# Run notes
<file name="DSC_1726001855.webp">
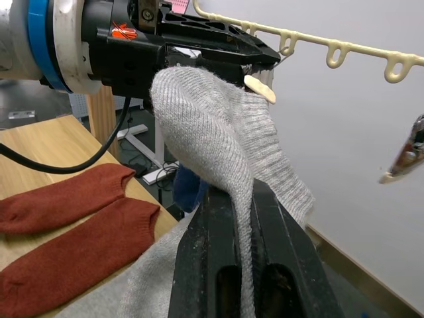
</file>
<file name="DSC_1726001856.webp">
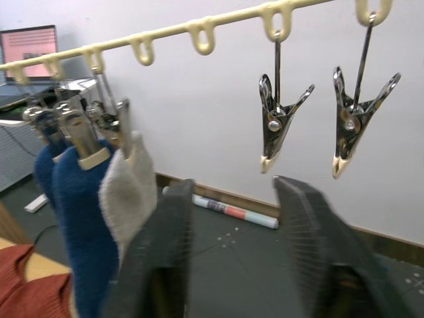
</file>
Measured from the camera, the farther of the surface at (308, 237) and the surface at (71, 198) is the surface at (71, 198).
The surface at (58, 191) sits 18.1 cm from the camera.
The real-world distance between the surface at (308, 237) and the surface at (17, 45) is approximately 143.9 cm.
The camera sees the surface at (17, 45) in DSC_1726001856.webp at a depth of 110.6 cm.
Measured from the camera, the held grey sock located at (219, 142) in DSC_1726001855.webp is 8.0 cm away.
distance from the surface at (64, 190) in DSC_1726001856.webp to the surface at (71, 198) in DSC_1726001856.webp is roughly 0.8 cm
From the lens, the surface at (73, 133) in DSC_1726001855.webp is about 47.8 cm away.
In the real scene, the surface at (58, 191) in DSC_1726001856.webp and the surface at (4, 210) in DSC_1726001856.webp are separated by 36.1 cm, point to point.
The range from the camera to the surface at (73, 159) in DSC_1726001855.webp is 42.2 cm.
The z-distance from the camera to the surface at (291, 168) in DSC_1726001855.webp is 12.6 cm.
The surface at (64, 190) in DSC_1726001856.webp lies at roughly 18.1 cm from the camera.
